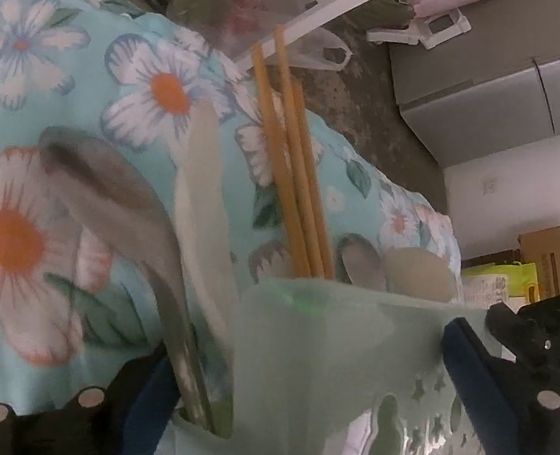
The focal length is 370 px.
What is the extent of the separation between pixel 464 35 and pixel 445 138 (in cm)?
57.3

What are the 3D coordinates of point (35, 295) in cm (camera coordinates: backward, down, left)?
(-8.6, 1.9, 7.0)

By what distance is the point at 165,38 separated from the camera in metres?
0.142

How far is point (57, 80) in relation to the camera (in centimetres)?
9.9

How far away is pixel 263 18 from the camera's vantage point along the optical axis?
78.9 cm

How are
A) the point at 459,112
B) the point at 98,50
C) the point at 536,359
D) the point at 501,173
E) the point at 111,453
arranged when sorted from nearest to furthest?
1. the point at 111,453
2. the point at 98,50
3. the point at 536,359
4. the point at 459,112
5. the point at 501,173

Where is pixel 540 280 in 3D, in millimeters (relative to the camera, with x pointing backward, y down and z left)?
(-1214, 222, -1068)

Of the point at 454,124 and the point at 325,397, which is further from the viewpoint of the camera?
the point at 454,124

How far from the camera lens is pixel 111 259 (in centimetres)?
10.8

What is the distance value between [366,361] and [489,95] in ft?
5.668

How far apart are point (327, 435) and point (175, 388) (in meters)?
0.048

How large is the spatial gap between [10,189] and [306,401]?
0.325ft

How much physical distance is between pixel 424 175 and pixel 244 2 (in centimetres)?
134.5

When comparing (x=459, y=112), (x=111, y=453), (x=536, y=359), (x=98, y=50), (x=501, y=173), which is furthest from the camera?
(x=501, y=173)

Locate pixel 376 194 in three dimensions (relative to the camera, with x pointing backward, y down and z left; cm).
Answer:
(-25.2, -2.3, -6.8)

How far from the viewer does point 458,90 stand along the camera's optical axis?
142.7 centimetres

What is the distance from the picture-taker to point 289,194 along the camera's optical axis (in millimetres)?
179

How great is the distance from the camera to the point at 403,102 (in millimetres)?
1631

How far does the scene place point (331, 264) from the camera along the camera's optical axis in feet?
0.594

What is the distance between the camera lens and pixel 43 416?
0.068 meters

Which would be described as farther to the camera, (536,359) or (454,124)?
(454,124)

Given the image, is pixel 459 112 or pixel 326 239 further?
pixel 459 112

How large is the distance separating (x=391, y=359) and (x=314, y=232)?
0.091 meters
